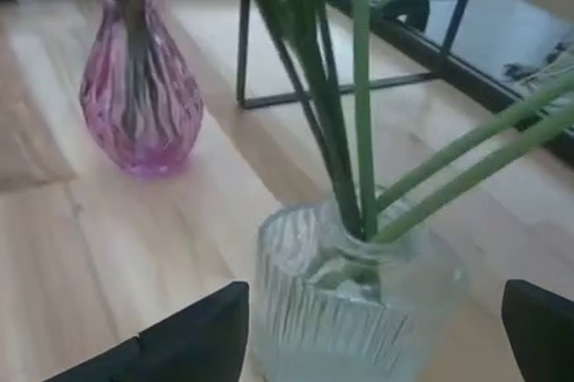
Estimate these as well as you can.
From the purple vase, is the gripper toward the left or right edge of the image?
right
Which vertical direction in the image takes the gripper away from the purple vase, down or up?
down
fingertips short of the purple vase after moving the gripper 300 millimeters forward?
No.
